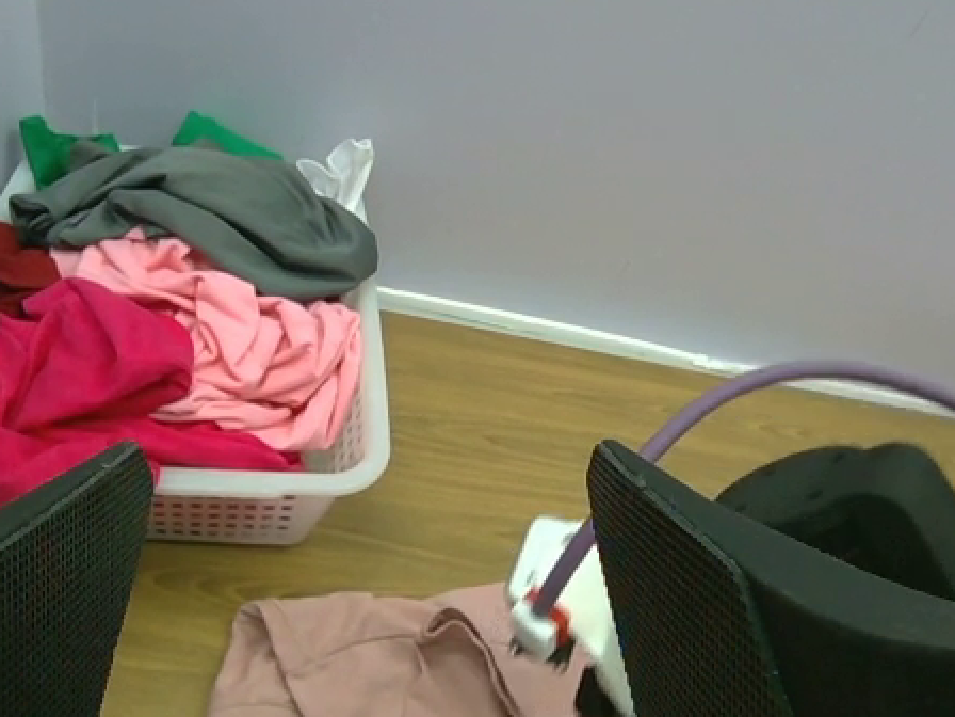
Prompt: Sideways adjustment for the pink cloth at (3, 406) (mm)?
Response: left 198 millimetres

